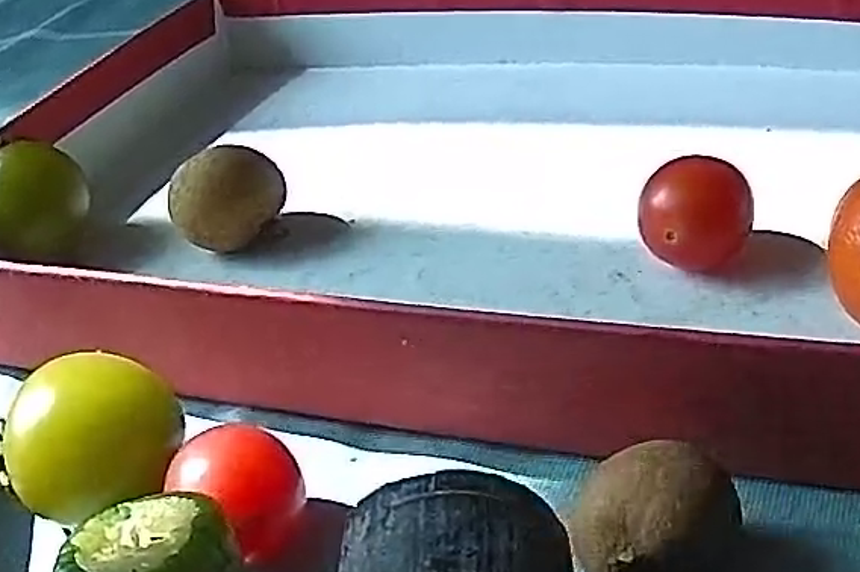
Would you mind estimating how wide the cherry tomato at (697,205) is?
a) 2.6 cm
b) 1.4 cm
a) 2.6 cm
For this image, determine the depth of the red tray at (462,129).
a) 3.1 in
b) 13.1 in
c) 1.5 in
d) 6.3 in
b) 13.1 in
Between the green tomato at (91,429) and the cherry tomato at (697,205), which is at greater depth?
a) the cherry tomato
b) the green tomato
a) the cherry tomato
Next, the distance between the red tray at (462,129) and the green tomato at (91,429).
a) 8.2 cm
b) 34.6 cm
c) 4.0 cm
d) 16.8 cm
d) 16.8 cm
